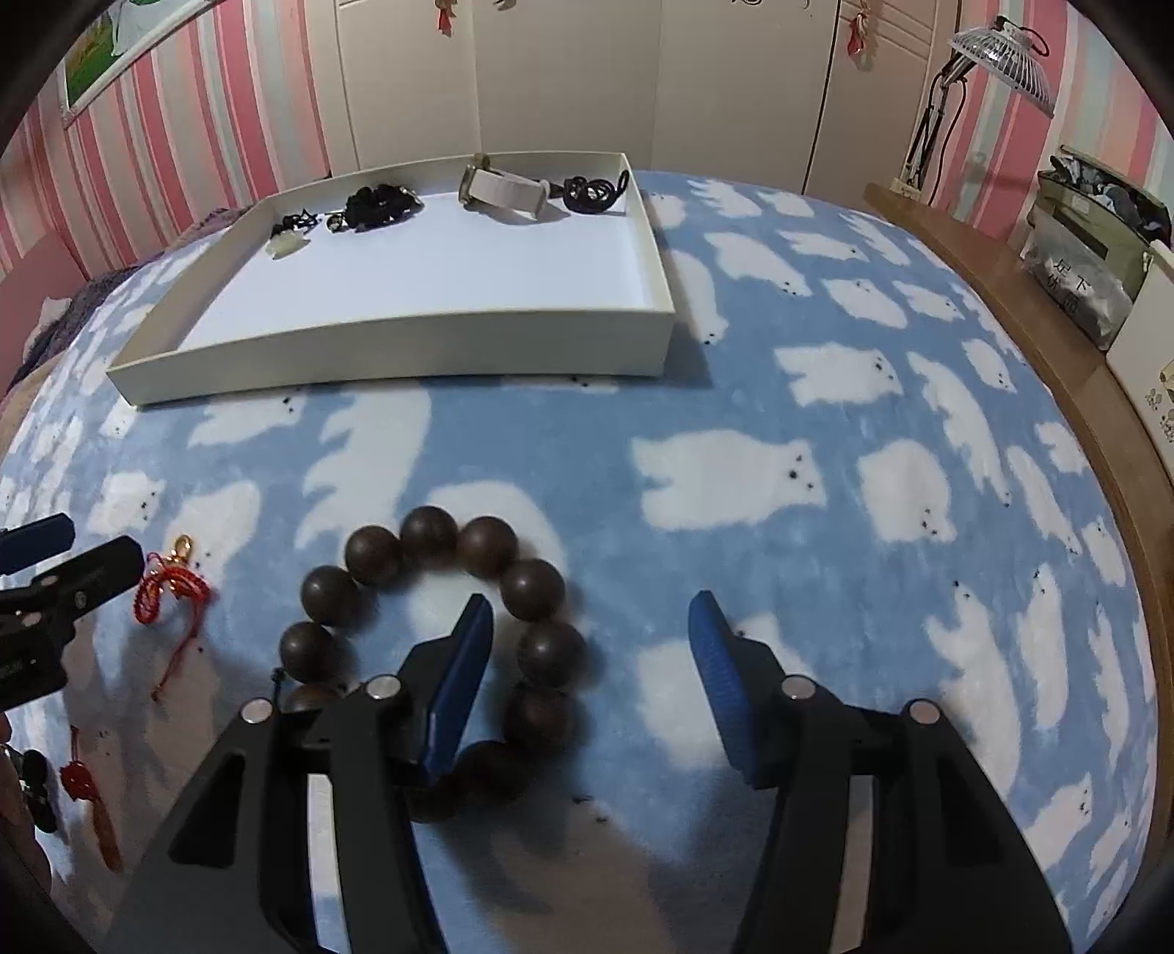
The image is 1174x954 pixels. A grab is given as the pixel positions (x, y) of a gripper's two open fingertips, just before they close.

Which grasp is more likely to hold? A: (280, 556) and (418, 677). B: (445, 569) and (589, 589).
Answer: A

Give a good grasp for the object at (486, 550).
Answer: [[457, 620], [536, 511]]

